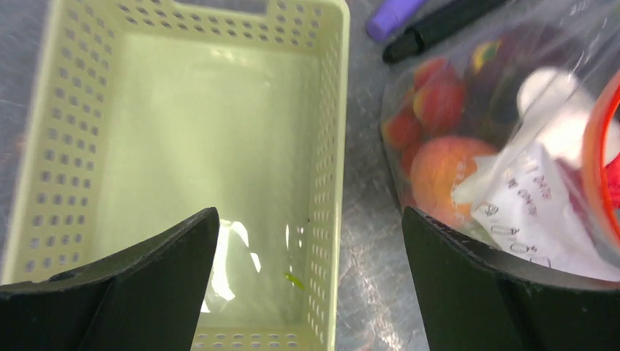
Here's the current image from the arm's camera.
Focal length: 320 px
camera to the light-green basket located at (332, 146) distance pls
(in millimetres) approx. 245 mm
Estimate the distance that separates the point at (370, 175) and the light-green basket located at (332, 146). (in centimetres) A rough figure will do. approx. 9 cm
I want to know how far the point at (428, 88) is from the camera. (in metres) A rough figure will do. approx. 0.25 m
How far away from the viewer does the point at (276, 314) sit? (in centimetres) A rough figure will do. approx. 29 cm
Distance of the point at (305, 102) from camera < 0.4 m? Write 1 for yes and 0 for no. 1
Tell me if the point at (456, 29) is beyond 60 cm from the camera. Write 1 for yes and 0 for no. 0
